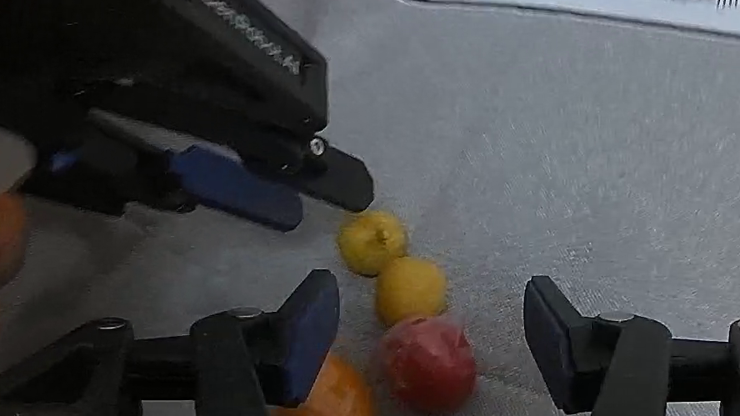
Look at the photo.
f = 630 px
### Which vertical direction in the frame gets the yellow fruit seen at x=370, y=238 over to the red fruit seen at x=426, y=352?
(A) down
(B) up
(A)

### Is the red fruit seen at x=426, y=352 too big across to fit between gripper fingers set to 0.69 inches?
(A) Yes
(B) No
(A)

